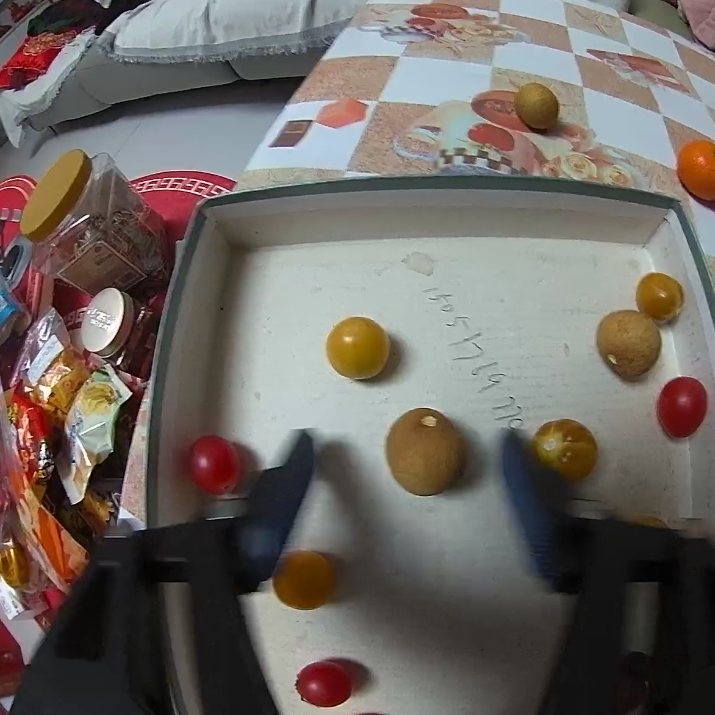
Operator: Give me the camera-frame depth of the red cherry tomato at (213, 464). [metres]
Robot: About 0.112 metres.
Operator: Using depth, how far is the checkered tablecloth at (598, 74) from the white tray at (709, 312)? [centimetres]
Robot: About 21.9 centimetres.
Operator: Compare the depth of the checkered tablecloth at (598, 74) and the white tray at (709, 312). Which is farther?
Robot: The checkered tablecloth.
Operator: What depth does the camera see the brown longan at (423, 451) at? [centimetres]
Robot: About 10.8 centimetres.
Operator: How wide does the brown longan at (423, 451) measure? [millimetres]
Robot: About 28 millimetres.
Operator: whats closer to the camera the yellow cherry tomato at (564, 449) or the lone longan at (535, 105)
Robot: The yellow cherry tomato.
